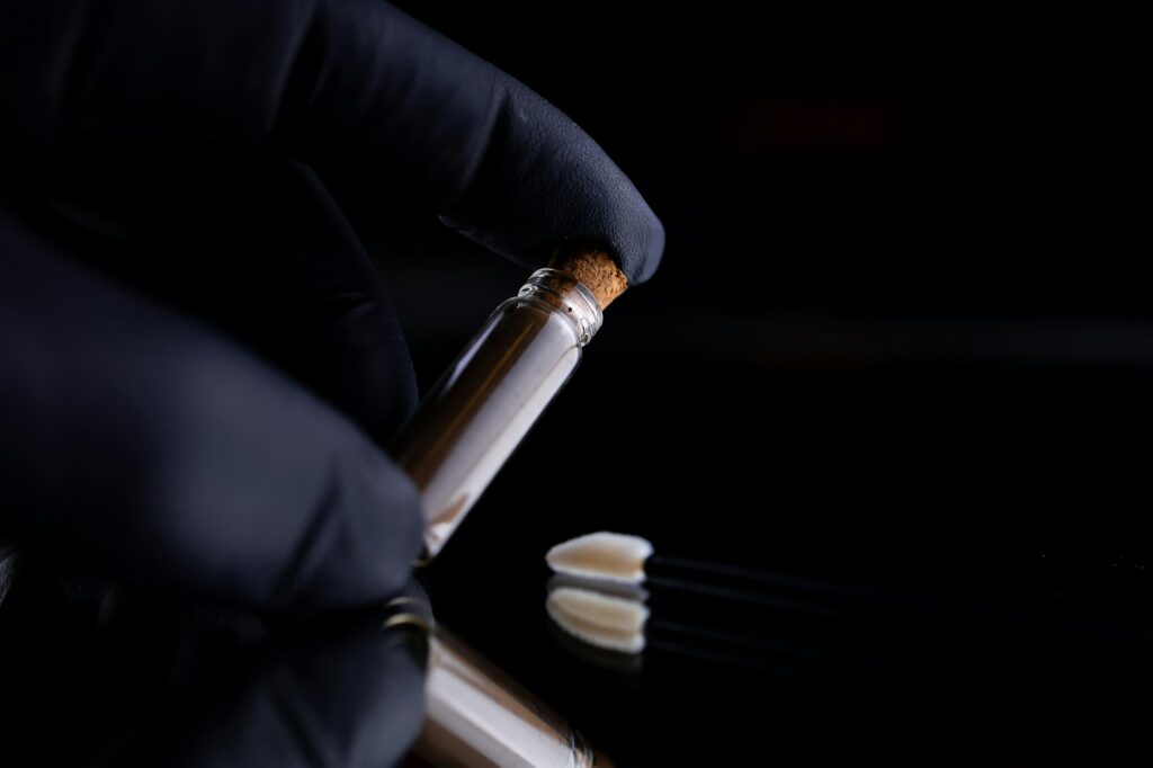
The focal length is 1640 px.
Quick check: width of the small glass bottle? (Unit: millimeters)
11 millimetres
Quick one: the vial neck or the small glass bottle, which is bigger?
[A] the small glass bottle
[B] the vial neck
A
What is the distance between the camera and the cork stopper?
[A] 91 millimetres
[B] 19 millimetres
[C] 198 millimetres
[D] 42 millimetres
C
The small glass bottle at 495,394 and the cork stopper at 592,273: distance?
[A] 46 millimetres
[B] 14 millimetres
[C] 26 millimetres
C
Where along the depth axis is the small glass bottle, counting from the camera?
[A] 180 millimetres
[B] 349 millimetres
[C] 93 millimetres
A
